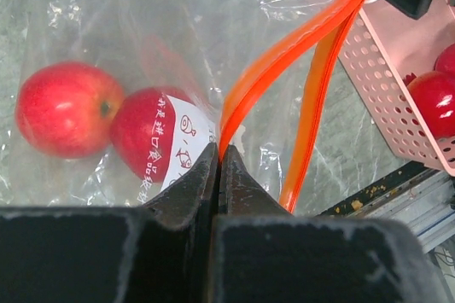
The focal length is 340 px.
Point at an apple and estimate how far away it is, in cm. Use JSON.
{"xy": [68, 103], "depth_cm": 25.7}
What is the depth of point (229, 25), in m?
0.357
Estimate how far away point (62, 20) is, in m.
0.308
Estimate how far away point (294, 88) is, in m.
0.379
